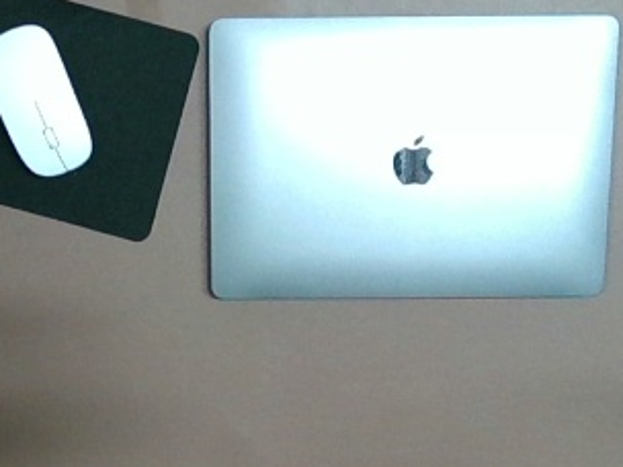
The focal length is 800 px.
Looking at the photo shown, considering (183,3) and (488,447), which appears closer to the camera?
(183,3)

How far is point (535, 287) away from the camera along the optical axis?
641mm

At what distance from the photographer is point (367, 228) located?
0.62 meters

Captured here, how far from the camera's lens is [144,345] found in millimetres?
610

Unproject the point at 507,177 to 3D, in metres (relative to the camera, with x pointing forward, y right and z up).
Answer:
(0.630, 0.144, 0.042)

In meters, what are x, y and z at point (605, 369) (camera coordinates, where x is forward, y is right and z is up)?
(0.661, 0.228, -0.108)

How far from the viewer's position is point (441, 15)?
0.62 m

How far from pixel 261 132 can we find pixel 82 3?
164mm

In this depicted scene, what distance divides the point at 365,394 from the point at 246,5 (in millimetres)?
313

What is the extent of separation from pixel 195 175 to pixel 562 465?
37.4 cm

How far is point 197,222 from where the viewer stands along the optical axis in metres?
0.61

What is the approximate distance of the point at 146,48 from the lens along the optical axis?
58.8 cm

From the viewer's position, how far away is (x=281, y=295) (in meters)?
0.62

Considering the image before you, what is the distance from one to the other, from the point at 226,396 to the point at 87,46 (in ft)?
0.95

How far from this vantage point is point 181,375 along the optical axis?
617mm

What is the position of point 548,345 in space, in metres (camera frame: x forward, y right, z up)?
(0.653, 0.182, -0.088)

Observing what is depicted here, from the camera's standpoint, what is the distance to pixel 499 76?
2.041 ft

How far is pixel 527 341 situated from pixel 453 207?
0.12m

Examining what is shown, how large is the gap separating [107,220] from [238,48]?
0.534 ft

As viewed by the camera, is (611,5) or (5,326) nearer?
(5,326)

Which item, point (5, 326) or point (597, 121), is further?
point (597, 121)
